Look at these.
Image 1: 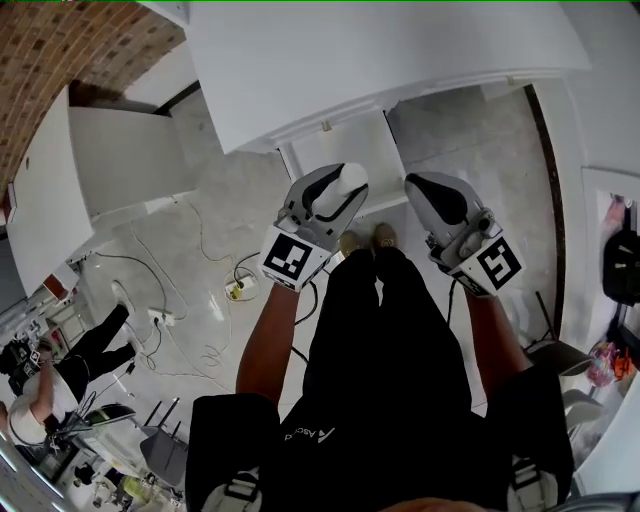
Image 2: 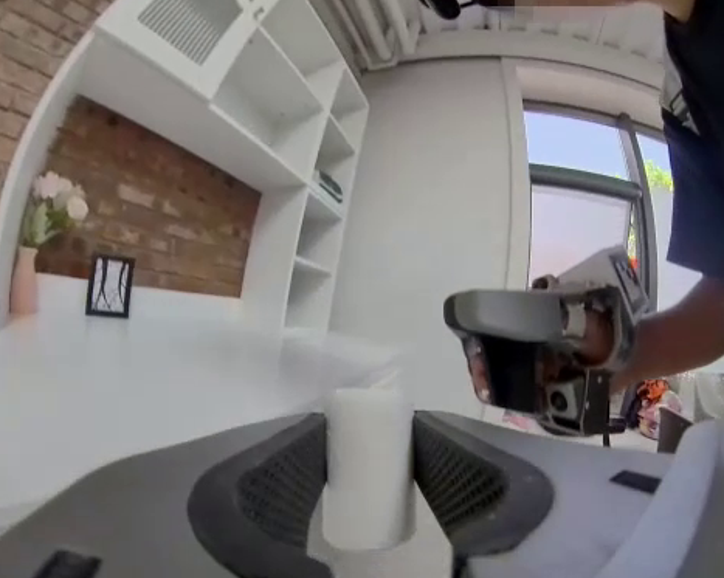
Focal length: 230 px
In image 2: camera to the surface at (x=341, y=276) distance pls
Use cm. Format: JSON {"result_cm": 132.8}
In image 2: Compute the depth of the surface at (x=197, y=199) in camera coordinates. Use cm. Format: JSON {"result_cm": 71.3}
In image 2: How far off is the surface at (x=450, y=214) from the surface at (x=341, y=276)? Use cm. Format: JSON {"result_cm": 69.1}
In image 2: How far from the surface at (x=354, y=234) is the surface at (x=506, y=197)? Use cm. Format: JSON {"result_cm": 87.0}
